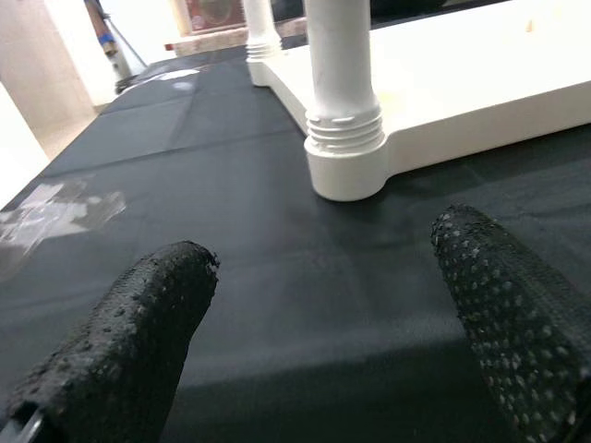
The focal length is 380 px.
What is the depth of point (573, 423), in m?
0.058
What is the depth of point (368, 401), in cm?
14.6
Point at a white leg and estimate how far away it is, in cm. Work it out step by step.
Pixel: (263, 45)
Edge pixels: (246, 43), (280, 40)
Apparent size = √((280 - 246)² + (43 - 40)²) = 34 px
Actual size ≈ 4.5 cm
Distance = focal length · actual size / apparent size = 380 · 4.5 / 34 = 50.3 cm
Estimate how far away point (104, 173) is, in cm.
36.6
